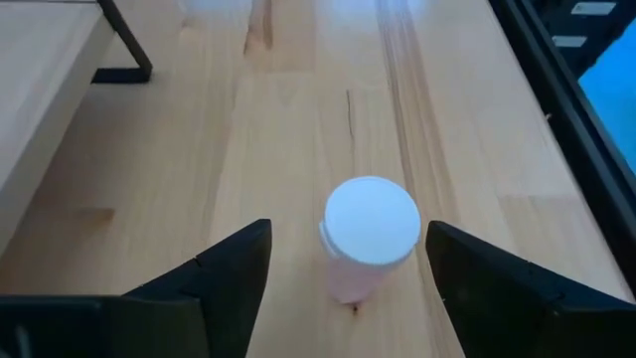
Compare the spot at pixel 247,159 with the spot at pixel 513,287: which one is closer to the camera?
The spot at pixel 513,287 is in front.
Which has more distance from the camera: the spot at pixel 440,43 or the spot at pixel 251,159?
It's the spot at pixel 440,43.
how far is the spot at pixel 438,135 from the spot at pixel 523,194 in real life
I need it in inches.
It comes to 2.1 in.
